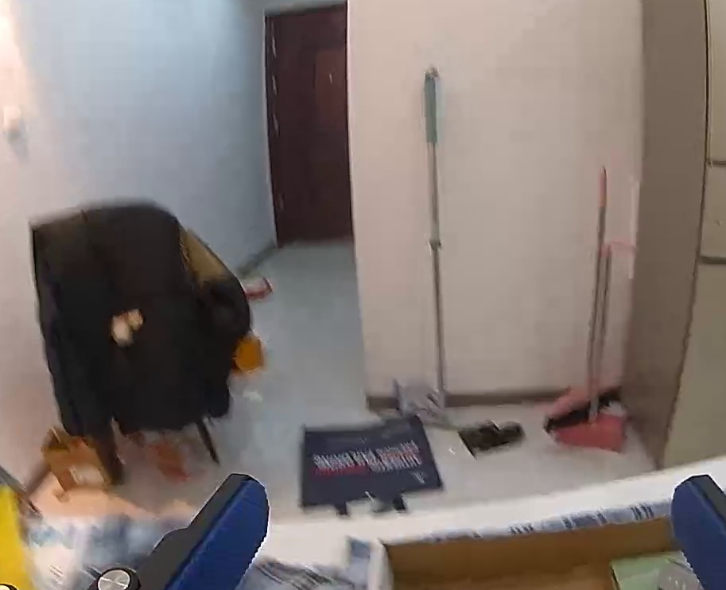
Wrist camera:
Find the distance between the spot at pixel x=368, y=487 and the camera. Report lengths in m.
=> 1.389 m.
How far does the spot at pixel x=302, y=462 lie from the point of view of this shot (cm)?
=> That's 152.8 cm.
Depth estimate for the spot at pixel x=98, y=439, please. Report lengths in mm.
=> Somewhere near 1415 mm.
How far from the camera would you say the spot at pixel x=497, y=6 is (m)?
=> It's 1.294 m away.
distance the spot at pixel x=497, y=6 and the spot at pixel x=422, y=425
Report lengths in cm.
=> It comes to 141.4 cm.
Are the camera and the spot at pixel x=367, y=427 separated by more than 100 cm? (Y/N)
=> Y
